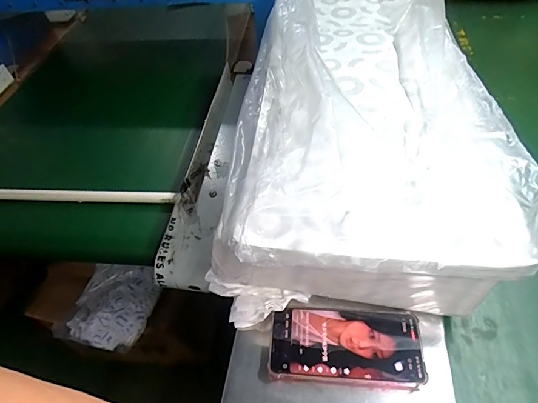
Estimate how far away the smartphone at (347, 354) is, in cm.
41.2
